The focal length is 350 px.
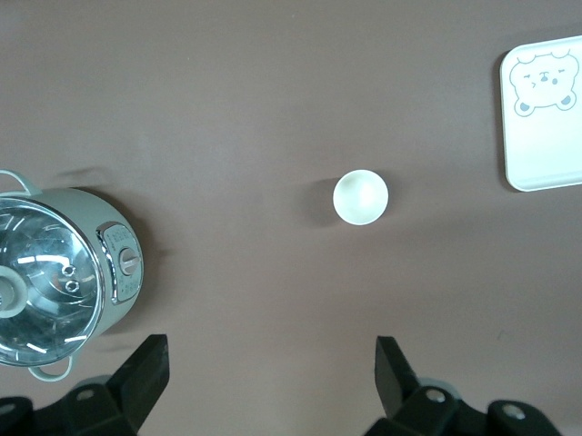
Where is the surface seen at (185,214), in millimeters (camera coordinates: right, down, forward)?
(-181, -12, 591)

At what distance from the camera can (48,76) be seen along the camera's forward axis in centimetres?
56.4

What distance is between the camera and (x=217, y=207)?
58.7 cm

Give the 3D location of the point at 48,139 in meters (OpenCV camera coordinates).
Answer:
(-0.407, -0.137, 0.579)

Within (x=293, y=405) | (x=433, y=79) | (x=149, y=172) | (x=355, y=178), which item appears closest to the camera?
(x=355, y=178)

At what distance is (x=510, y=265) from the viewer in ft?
1.917

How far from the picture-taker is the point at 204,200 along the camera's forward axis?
0.586 m

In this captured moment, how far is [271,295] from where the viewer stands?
0.606 meters

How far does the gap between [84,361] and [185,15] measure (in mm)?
622

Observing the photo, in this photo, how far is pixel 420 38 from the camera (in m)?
0.537

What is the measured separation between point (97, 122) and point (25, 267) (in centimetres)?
24.9

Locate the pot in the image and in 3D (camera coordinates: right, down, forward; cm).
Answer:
(100, 245), at (-26.8, 3.3, 48.6)

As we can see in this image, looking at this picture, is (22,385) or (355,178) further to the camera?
(22,385)

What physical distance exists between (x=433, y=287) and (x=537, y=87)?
353 mm

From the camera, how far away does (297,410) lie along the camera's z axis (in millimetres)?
637

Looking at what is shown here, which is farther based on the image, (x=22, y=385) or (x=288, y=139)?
(x=22, y=385)

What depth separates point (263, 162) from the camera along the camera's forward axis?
573 mm

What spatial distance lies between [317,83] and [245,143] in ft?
0.484
